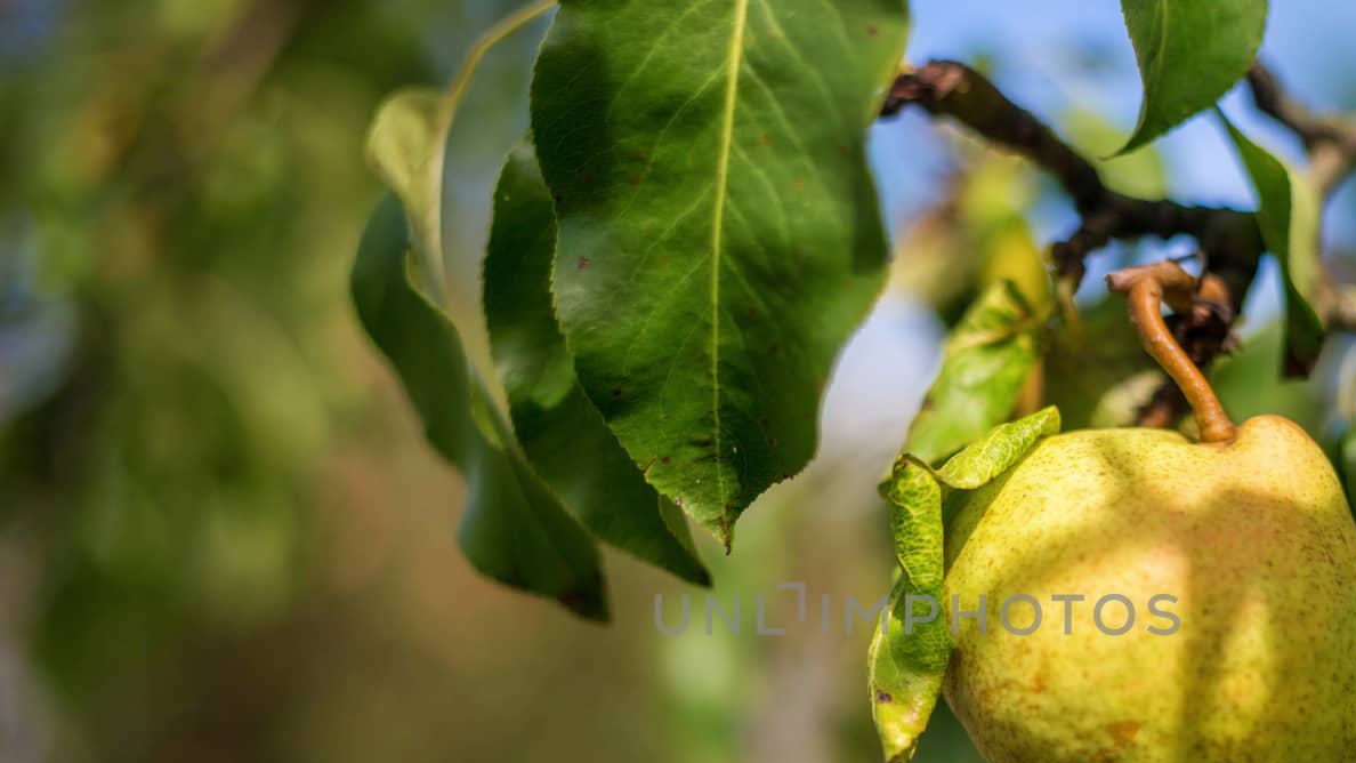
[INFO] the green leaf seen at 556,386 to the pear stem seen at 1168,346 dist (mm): 95
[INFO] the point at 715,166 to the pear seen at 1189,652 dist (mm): 98
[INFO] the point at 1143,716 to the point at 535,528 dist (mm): 109
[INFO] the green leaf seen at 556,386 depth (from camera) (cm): 30.9
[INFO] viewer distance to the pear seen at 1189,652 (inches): 11.0
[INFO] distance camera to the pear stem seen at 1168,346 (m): 0.303
